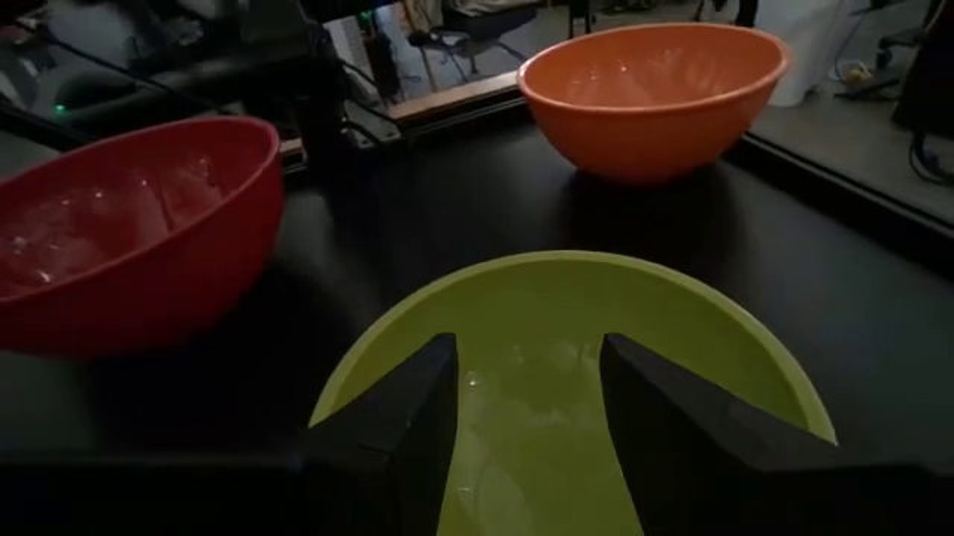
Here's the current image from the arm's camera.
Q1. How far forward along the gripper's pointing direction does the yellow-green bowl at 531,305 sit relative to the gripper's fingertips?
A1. 13.6 centimeters ahead.

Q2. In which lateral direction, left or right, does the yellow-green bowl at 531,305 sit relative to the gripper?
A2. Looks like right.

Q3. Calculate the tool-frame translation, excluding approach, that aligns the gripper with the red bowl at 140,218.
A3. To center the red bowl at 140,218 on the tool axis, the gripper moves 30.4 centimeters to the left and 4.8 centimeters down.

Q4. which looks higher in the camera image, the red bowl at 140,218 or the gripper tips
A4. In the camera image, the red bowl at 140,218 appears higher than the gripper tips.

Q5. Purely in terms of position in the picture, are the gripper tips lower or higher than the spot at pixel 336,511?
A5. In the picture, the gripper tips appear higher than the spot at pixel 336,511.

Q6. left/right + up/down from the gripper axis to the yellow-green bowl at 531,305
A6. Move the gripper 1.6 centimeters to the right and 5.1 centimeters down.

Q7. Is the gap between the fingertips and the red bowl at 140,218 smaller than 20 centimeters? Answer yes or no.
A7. No

